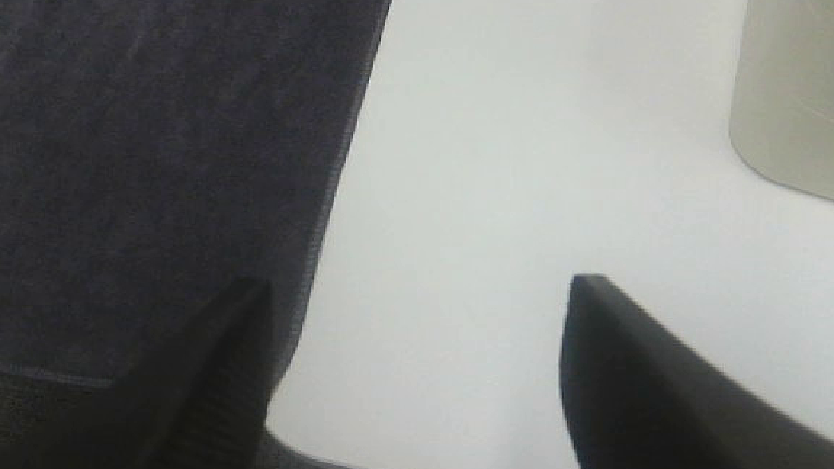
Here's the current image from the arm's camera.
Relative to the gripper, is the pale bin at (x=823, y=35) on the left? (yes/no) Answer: no
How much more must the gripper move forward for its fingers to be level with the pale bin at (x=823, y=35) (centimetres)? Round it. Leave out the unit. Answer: 20
